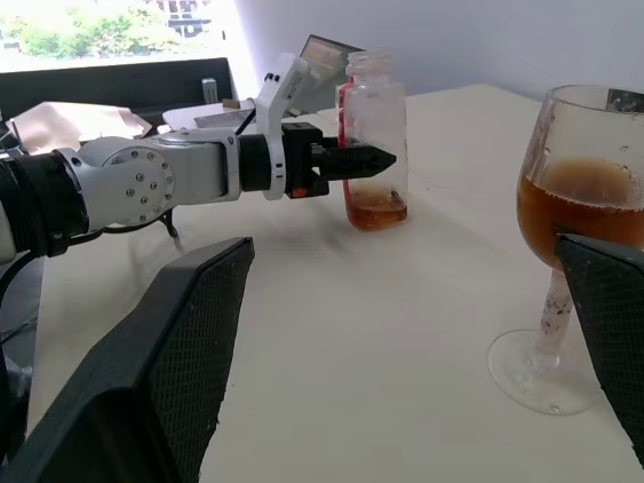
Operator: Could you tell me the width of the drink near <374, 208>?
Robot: Looks like 0.056 meters.
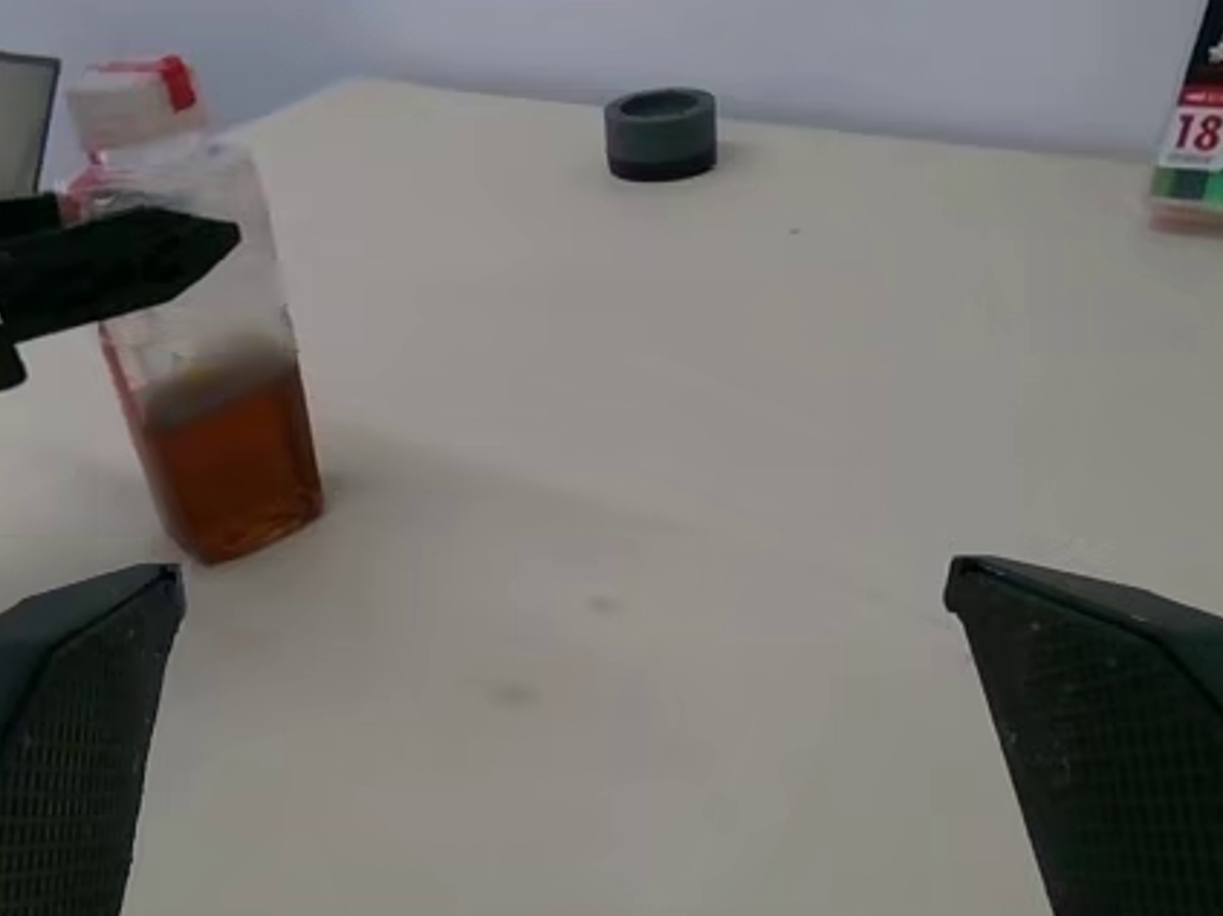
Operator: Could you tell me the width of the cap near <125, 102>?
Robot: Looks like 0.023 meters.
